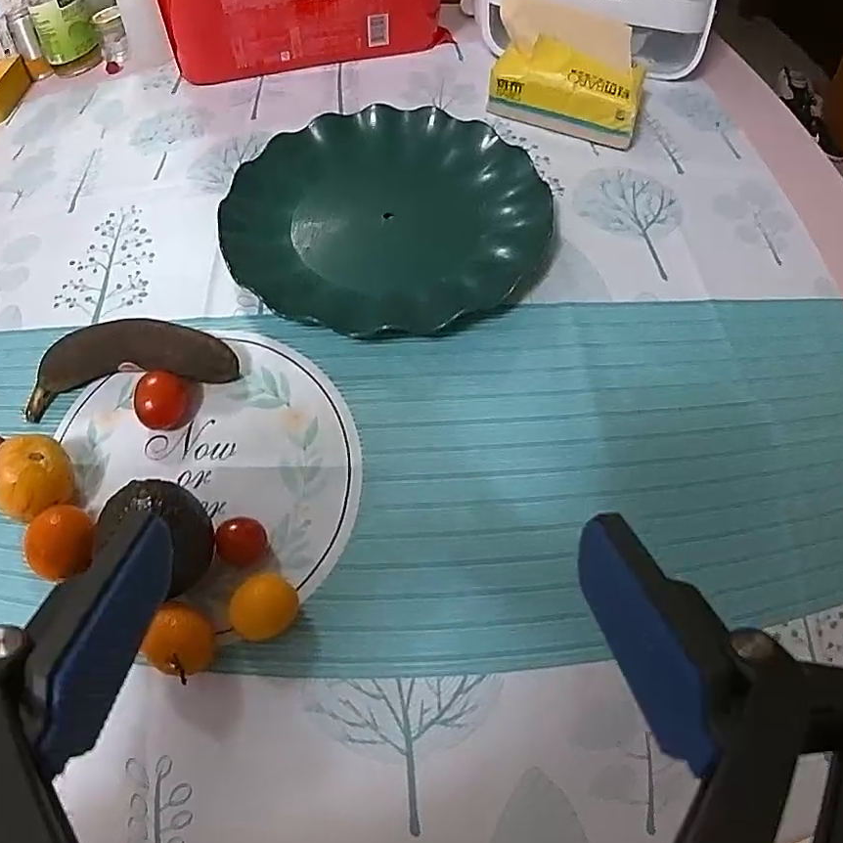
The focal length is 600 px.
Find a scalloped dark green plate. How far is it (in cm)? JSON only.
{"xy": [378, 219], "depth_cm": 43.2}
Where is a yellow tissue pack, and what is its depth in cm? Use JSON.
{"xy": [579, 87], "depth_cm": 45.5}
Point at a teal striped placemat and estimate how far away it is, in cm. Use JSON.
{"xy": [742, 435], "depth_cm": 32.3}
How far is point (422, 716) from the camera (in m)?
0.253
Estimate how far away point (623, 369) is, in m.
0.357
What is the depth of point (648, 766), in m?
0.224
